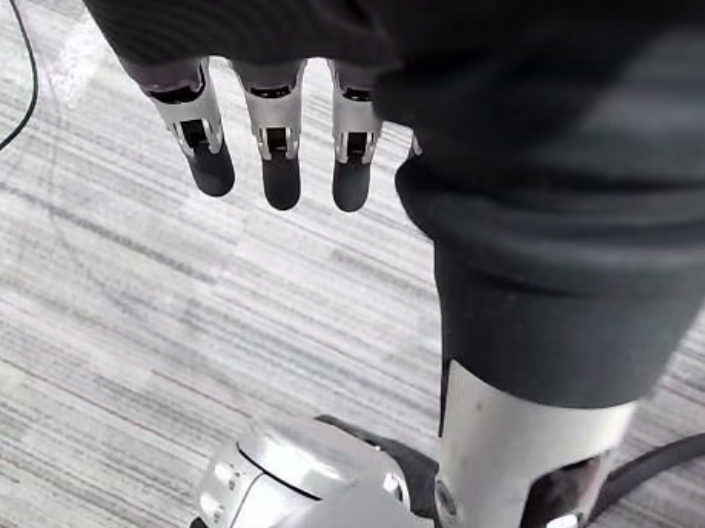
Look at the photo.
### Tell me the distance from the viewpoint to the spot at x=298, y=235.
0.582 metres

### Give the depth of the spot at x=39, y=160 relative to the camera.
0.604 metres

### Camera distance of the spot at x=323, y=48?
0.089 metres

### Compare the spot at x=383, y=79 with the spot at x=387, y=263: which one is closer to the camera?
The spot at x=383, y=79

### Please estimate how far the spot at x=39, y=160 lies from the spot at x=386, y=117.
0.682 metres

